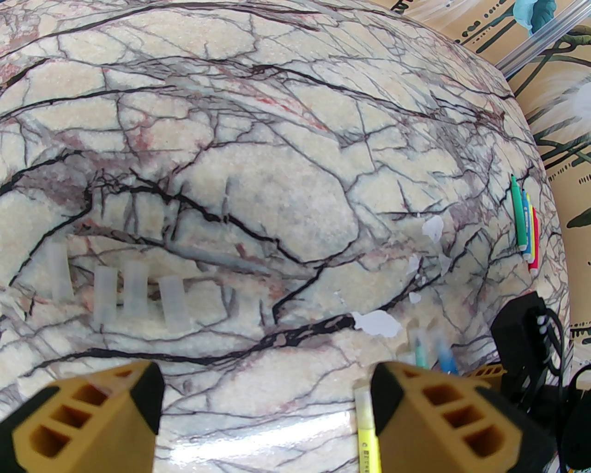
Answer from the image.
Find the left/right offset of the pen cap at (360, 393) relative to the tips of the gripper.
right 7.8 centimeters
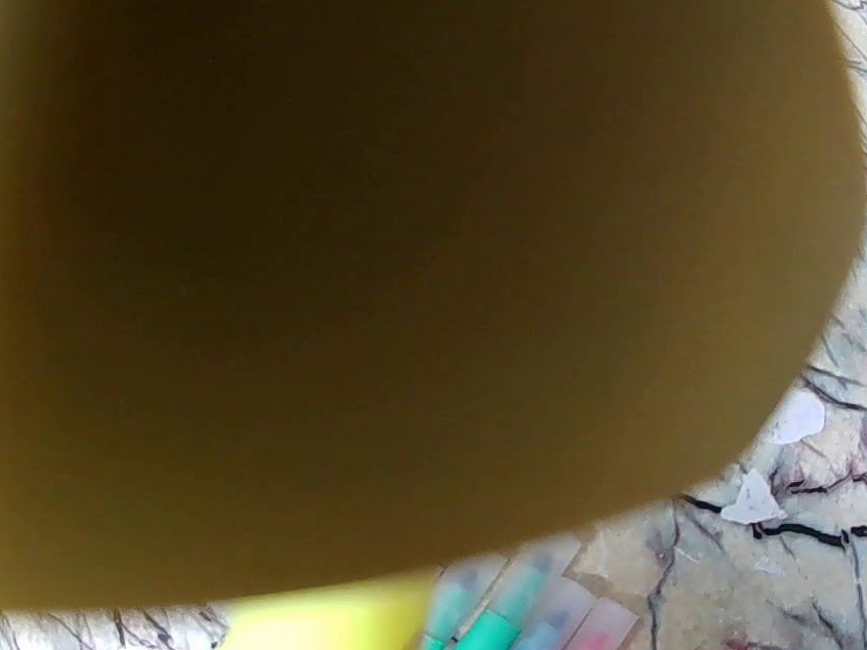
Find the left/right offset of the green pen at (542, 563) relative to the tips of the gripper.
right 6.8 centimeters
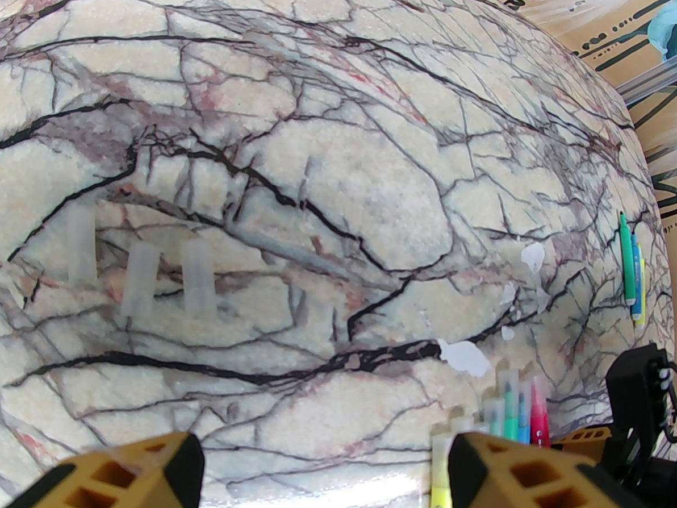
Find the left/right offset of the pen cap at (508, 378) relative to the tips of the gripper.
right 14.4 centimeters
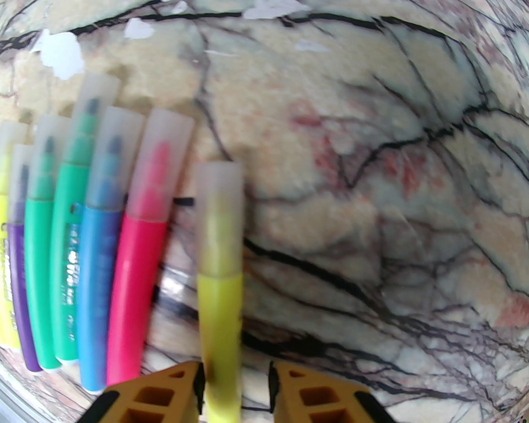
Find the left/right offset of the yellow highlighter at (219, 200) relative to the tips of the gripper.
left 0.8 centimeters
